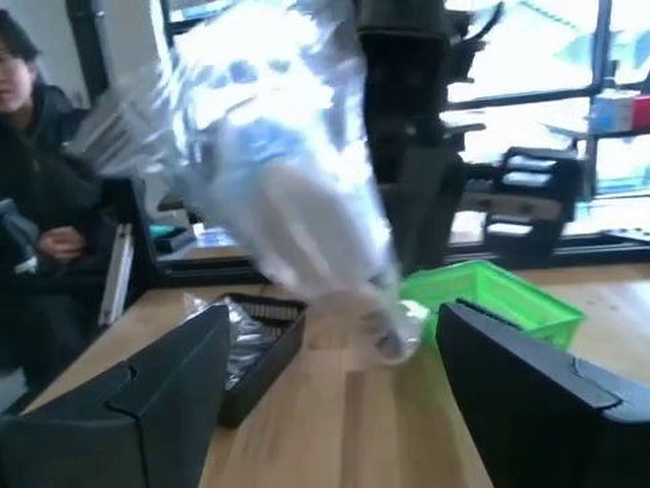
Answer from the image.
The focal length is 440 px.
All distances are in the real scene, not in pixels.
straight-line distance the spot at pixel (164, 275) to the spot at pixel (61, 319): 25.3 inches
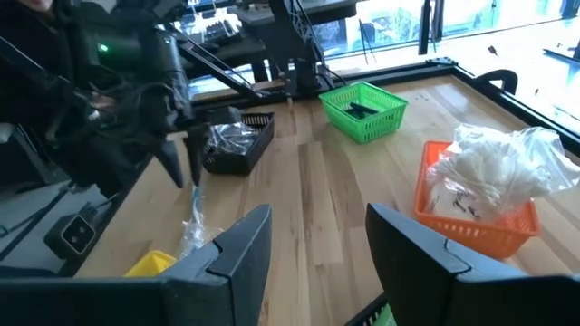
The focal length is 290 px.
straight-line distance the spot at pixel (347, 121) to the spot at pixel (277, 238): 10.3 inches
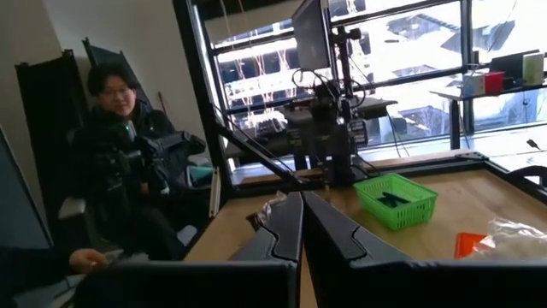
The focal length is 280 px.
straight-line distance the spot at pixel (32, 78) to the spot at pixel (384, 101): 115.4 inches
